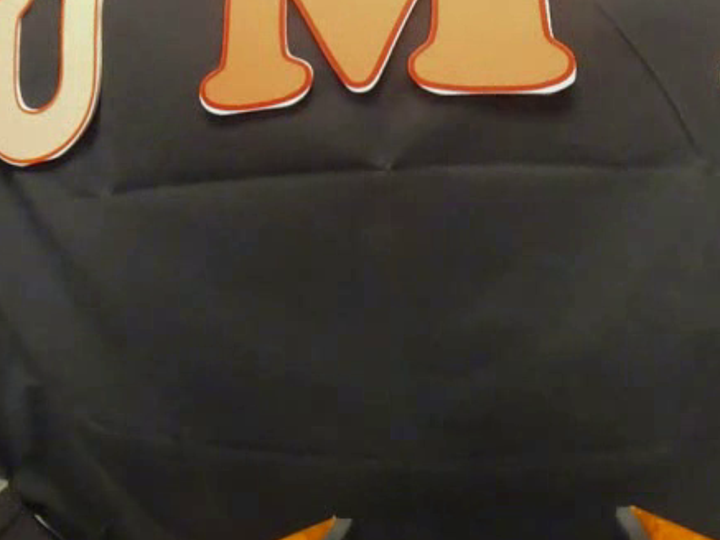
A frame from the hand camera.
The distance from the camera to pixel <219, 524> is 0.712 m.
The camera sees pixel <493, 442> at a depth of 0.570 m.
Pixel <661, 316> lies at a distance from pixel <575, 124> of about 0.250 m.
